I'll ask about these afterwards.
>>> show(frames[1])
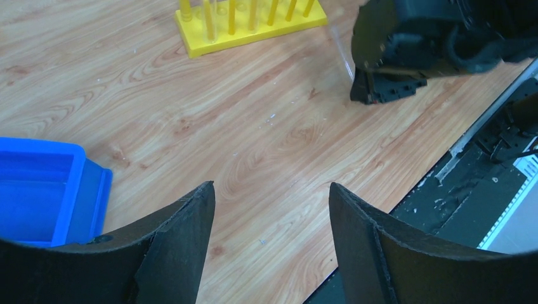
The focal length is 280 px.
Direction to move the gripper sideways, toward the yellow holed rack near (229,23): left.
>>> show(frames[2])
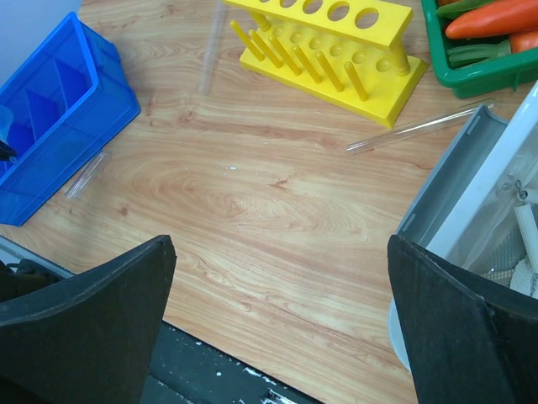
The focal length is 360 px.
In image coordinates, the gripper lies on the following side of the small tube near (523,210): left.
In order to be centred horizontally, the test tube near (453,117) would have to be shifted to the left.
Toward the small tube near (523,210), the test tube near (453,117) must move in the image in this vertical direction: down.
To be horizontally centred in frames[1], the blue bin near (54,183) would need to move right.
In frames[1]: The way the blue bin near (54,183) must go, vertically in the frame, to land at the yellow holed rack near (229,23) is up.
